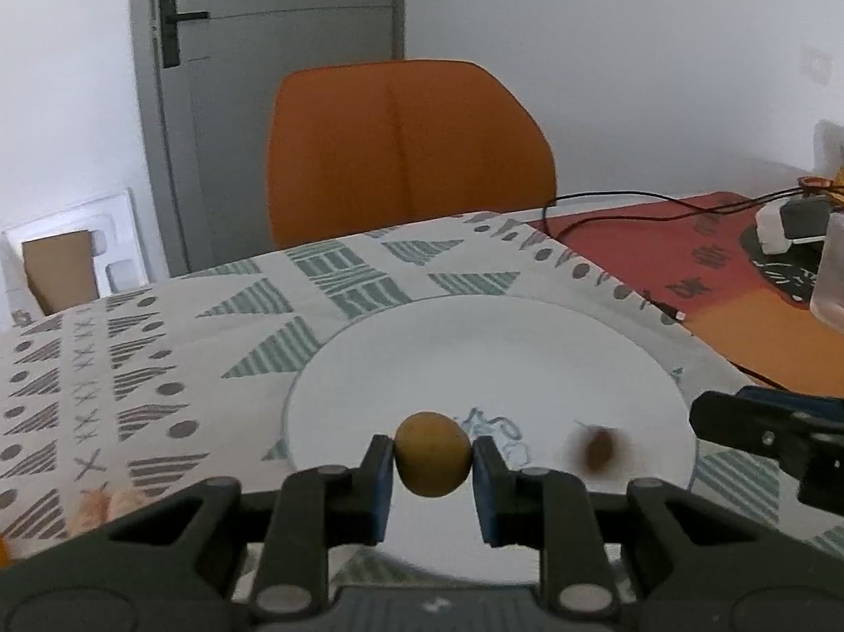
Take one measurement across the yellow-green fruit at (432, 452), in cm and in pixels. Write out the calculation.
Physical span ≈ 2.5 cm
Opposite edges: (432, 412), (432, 496)
Span in the image = 496 − 412 = 84 px
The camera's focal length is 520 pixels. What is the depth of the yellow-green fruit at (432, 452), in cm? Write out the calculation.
Distance = focal length × physical span / span in the image = 520 × 2.5 / 84 = 15.5 cm
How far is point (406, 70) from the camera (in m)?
0.75
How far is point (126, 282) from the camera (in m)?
1.42
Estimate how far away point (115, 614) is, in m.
0.05
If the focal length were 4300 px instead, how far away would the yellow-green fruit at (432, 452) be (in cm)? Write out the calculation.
Distance = focal length × physical span / span in the image = 4300 × 2.5 / 84 = 128.0 cm
